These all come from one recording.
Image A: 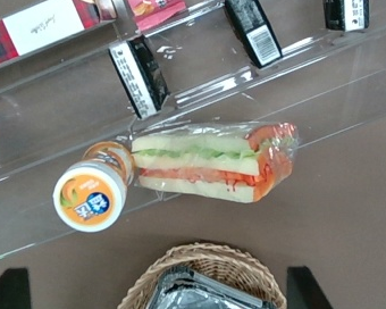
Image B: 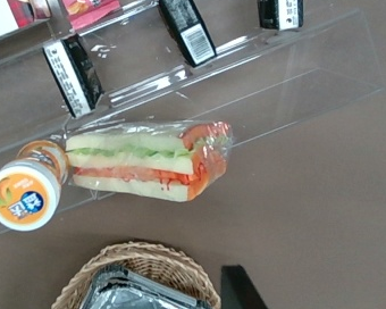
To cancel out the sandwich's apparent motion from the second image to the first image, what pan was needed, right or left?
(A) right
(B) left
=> (A) right
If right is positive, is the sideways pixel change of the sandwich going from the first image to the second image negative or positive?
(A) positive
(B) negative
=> (B) negative
